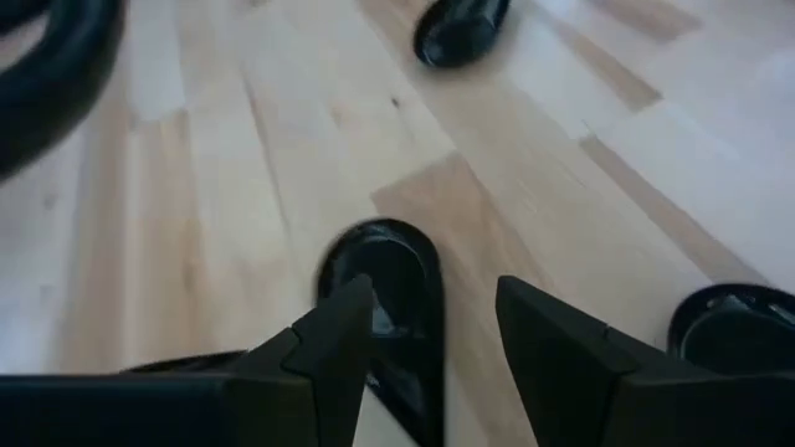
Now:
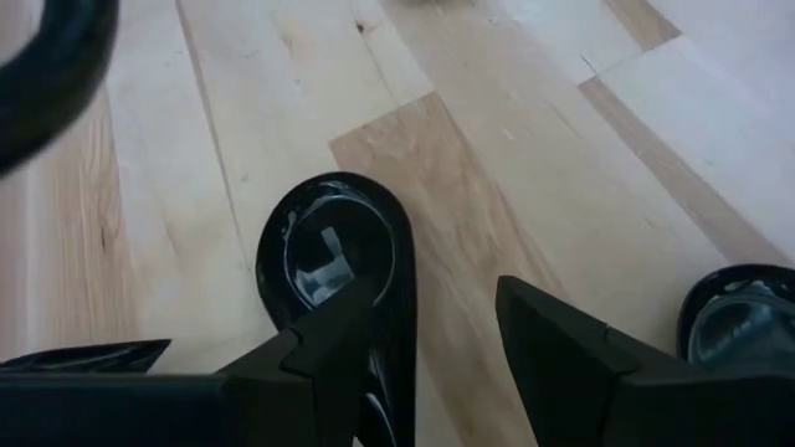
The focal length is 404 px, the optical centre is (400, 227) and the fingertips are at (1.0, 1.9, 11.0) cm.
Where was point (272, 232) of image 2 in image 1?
[326, 266]
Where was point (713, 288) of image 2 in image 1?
[697, 305]
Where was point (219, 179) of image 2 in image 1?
[280, 226]
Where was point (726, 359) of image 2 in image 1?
[711, 366]
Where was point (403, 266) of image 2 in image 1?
[434, 292]
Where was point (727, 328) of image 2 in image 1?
[710, 339]
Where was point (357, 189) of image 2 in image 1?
[395, 231]
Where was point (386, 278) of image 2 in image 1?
[420, 302]
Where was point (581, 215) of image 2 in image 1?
[585, 249]
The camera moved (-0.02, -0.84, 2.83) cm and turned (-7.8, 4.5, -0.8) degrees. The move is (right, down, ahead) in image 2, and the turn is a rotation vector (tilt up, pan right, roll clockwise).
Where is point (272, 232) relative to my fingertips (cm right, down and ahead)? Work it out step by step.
In image 1: (326, 266)
Lens distortion: small
Without the rotation = (326, 266) rotated by (7.8, -4.5, 0.8) degrees = (293, 210)
Disparity in y = 210 - 232 = -22 px
Pixels from centre = 210 - 227 = -17 px
Depth = (focal length * move down - pixels from centre * move ahead) / disparity = (404 * (-0.84) - (-17) * 2.83) / (-22) = (-339.36 - (-48.11)) / (-22) = -291.25 / (-22) = 13.2 cm
Right of the camera = (x - centre x) * depth / focal length = (272 - 400) * 13.2 / 404 = -4.2 cm
Down from the camera = (y - centre y) * depth / focal length = (232 - 227) * 13.2 / 404 = 0.2 cm
Offset = (right, down, depth) - fingertips = (-4.2, 0.2, 13.2) - (1.0, 1.9, 11.0) = (-5.2, -1.7, 2.2) cm
If I closed now, would that point be between the fingertips? no
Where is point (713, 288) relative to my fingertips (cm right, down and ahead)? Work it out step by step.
In image 1: (697, 305)
Lens distortion: small
Without the rotation = (697, 305) rotated by (7.8, -4.5, 0.8) degrees = (646, 250)
Disparity in x = 646 - 713 = -67 px
Pixels from centre = 646 - 400 = 246 px
Depth = (focal length * move right - pixels from centre * move ahead) / disparity = (404 * (-0.02) - 246 * 2.83) / (-67) = (-8.08 - 696.18) / (-67) = -704.26 / (-67) = 10.5 cm
Right of the camera ~ 8.3 cm
Down from the camera ~ 1.6 cm
Offset = (right, down, depth) - fingertips = (8.3, 1.6, 10.5) - (1.0, 1.9, 11.0) = (7.3, -0.3, -0.5) cm
If I closed now, would that point be between the fingertips? no
